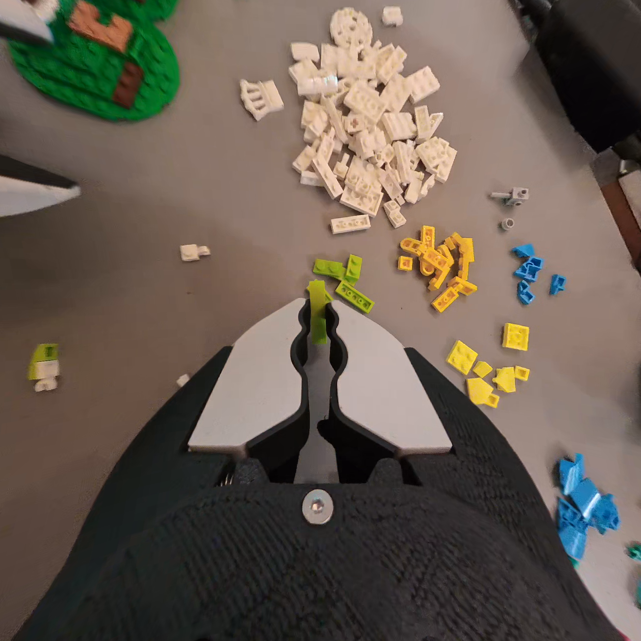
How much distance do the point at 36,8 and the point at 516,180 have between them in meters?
0.285

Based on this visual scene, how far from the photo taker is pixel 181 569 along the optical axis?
43mm

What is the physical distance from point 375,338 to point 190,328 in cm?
10.3

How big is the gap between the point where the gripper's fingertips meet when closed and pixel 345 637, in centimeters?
12.0

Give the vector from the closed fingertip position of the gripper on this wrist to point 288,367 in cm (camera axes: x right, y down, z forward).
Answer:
(-1.0, 2.3, -5.8)

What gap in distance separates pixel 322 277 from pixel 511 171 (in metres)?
0.162

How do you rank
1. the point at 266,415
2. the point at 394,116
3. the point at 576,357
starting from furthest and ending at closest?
the point at 576,357 → the point at 394,116 → the point at 266,415

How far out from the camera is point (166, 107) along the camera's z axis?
153 mm

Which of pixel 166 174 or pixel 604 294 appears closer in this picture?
pixel 166 174

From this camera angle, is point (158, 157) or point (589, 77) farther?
point (589, 77)

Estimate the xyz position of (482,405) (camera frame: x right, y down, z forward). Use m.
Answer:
(0.106, 0.056, 0.176)

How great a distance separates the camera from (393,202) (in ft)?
0.554

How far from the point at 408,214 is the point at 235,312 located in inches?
4.98

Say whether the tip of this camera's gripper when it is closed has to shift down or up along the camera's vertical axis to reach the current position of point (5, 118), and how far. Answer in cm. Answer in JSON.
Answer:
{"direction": "up", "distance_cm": 9.5}

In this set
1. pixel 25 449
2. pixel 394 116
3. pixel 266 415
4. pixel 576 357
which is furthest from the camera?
pixel 576 357

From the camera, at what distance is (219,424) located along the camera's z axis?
6.9 centimetres

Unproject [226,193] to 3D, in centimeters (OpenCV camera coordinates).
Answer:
(-5.4, -7.4, 15.6)

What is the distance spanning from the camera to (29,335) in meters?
0.132

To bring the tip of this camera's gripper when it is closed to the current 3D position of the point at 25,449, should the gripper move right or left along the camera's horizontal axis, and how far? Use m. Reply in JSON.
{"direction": "left", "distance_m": 0.140}

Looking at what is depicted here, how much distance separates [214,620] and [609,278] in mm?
294

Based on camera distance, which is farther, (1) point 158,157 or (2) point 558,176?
(2) point 558,176

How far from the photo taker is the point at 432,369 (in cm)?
8.6

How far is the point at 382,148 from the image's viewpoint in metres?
0.163

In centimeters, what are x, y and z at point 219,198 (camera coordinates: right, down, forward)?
(-5.8, -7.0, 15.5)

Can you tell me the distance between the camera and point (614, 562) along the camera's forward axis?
0.185 metres

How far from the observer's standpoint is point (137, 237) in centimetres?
14.5

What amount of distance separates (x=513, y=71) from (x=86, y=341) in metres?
0.334
